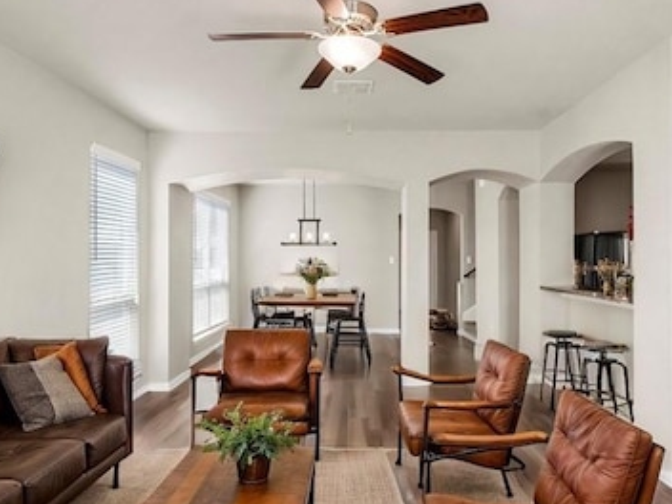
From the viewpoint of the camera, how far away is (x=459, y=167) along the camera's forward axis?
6.32 meters

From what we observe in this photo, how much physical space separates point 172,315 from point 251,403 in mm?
2713

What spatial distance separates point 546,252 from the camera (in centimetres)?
624

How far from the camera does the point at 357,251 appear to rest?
11.1 metres

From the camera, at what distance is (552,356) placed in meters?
6.30

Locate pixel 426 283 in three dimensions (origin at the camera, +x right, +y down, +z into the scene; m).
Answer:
(0.97, 0.34, 6.40)

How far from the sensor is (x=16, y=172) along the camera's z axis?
13.4ft

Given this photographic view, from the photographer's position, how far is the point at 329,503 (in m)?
3.42

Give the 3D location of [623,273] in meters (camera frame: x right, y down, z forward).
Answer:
(2.45, 0.19, 5.05)

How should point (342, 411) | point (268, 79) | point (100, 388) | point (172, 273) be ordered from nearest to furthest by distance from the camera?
1. point (100, 388)
2. point (268, 79)
3. point (342, 411)
4. point (172, 273)

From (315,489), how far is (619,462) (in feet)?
6.99

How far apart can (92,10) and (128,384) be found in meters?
2.17

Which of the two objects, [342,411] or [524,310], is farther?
[524,310]

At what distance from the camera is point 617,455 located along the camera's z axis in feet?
6.48

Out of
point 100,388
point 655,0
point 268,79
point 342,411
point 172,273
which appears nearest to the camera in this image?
point 655,0

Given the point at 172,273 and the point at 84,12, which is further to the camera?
the point at 172,273

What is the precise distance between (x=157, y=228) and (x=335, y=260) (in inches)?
197

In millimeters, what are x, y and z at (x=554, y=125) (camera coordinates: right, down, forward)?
(2124, -1227, 5790)

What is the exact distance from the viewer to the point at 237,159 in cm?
636

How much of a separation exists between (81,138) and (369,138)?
2.81 metres

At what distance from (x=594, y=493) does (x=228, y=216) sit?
882 cm

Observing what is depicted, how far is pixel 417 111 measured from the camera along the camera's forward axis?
5.54 meters

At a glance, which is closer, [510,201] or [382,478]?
[382,478]
